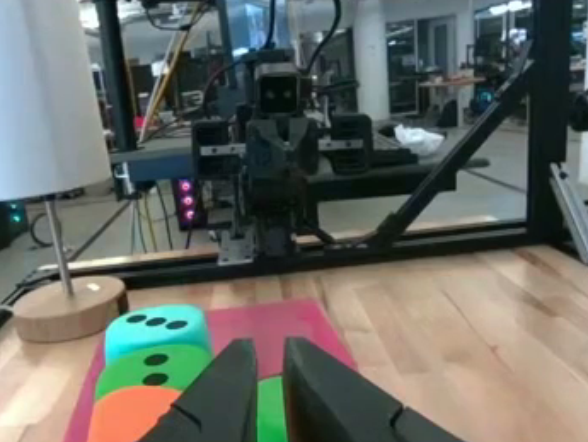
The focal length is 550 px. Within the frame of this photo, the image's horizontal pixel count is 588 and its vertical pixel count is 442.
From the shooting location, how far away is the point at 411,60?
4947mm

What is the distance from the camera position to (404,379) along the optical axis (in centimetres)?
47.0

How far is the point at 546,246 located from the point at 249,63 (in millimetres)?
458

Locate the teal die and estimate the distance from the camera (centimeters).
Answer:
[155,333], 39.0 centimeters

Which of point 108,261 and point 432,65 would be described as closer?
point 108,261

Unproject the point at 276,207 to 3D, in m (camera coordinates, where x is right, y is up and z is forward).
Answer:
(-0.026, 0.018, 0.756)

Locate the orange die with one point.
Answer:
[133, 432]

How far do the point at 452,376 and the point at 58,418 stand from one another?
0.335 m

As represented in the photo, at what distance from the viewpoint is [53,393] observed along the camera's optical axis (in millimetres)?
483

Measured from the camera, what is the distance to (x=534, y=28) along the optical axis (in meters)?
0.725

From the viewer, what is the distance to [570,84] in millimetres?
742

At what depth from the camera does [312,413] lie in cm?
8.2

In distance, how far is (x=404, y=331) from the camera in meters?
0.562

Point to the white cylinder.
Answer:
(16,74)

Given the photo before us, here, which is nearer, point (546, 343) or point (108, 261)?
point (546, 343)

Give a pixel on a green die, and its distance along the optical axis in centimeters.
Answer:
[144,374], 31.4 centimeters

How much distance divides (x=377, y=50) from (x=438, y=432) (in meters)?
5.007

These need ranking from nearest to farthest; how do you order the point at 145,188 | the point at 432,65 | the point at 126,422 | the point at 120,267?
the point at 126,422 < the point at 120,267 < the point at 145,188 < the point at 432,65

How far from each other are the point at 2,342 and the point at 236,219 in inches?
13.73

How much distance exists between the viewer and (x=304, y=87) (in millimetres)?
609

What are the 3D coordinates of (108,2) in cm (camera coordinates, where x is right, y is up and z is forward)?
(-39.7, 46.4, 116.3)
